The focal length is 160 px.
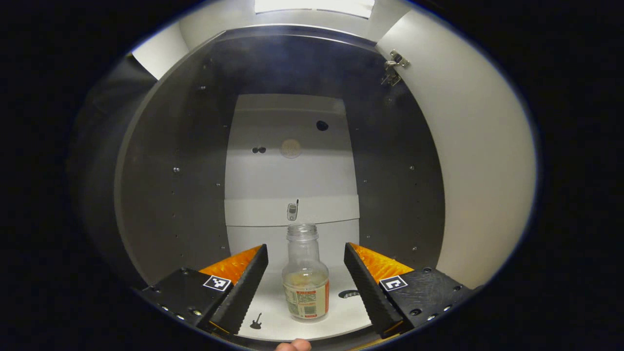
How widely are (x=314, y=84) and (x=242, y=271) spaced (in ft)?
1.508

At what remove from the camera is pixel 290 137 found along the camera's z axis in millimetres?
384

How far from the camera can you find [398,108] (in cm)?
21.3

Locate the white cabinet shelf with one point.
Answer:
[341, 312]

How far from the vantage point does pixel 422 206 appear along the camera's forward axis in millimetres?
182

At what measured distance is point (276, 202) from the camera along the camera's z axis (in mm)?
352

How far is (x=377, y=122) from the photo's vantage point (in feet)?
0.925

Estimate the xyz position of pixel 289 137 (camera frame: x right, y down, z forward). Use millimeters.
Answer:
(-55, -113, 383)

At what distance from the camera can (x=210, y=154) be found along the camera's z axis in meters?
0.253

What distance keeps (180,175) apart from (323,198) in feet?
1.004

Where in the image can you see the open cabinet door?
[477,161]

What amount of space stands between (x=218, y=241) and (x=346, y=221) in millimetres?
307

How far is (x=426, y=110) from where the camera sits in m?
0.153

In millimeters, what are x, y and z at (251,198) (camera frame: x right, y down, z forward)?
(-138, 56, 343)

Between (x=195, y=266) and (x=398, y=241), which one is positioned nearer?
(x=195, y=266)

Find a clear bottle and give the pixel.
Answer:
(305,278)

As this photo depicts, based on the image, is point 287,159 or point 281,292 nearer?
point 281,292

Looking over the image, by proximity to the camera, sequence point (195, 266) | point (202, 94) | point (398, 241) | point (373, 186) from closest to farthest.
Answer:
point (195, 266) < point (202, 94) < point (398, 241) < point (373, 186)

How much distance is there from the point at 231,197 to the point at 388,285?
0.360 meters

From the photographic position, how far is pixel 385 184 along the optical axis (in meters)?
0.276
